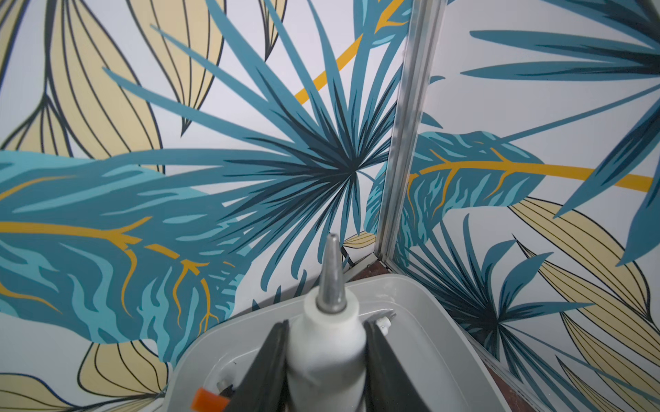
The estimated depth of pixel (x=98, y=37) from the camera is 7.1 inches.
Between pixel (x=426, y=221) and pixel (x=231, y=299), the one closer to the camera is pixel (x=231, y=299).
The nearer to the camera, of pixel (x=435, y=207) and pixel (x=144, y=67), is pixel (x=144, y=67).
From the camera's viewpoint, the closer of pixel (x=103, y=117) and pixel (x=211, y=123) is pixel (x=103, y=117).
